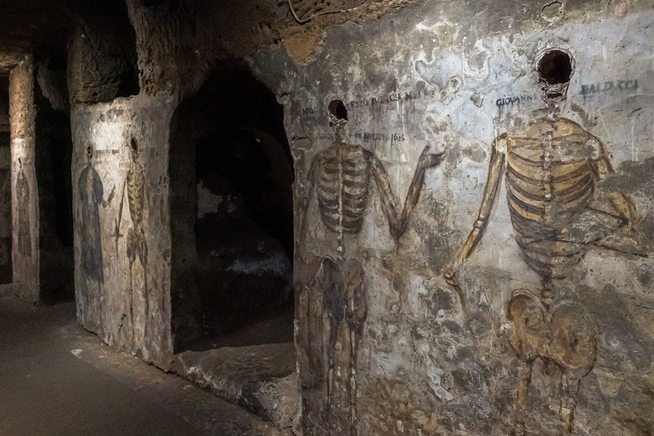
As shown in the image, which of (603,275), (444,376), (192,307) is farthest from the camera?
(192,307)

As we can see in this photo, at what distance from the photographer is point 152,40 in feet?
13.8

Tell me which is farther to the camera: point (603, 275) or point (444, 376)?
point (444, 376)

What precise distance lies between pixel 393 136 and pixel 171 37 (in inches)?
91.3

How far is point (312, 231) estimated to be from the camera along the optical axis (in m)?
2.98

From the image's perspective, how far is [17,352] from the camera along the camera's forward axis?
17.1 ft

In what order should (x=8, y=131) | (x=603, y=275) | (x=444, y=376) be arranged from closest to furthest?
(x=603, y=275) < (x=444, y=376) < (x=8, y=131)

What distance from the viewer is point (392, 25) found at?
7.97 ft

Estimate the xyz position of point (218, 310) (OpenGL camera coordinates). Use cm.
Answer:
(-91, -79, -457)

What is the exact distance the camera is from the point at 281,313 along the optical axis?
16.2 ft

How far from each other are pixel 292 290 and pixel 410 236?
2951 millimetres

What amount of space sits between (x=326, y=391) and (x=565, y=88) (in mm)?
2011

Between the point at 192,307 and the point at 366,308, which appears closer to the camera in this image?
the point at 366,308

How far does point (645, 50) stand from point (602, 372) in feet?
3.69

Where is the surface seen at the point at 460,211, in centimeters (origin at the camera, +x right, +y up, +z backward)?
(57, 3, -220)

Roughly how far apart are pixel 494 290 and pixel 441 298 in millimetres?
280

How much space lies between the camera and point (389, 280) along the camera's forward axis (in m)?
2.54

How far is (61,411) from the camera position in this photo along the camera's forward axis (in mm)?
3880

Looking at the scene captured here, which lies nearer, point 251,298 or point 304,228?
point 304,228

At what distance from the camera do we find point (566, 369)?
74.9 inches

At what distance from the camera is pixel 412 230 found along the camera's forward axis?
242 centimetres

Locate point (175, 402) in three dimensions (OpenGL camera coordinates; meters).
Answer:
(-1.07, -1.32, -3.86)

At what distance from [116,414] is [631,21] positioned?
3.80 m
